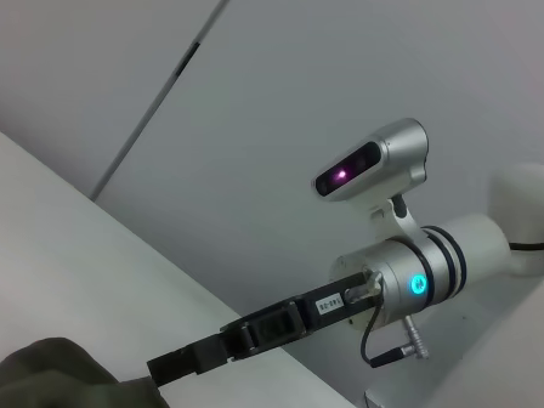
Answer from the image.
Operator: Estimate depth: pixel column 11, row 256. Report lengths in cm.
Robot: 57.1 cm from the camera.
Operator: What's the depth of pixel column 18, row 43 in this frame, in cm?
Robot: Somewhere near 83.7 cm.
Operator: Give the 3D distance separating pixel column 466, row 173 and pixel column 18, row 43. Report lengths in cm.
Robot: Looks like 51.7 cm.
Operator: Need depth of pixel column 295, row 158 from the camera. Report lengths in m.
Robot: Roughly 0.817 m from the viewpoint.
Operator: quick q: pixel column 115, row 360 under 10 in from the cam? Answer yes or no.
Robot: No.
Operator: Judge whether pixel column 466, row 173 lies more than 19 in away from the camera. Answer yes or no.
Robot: Yes.
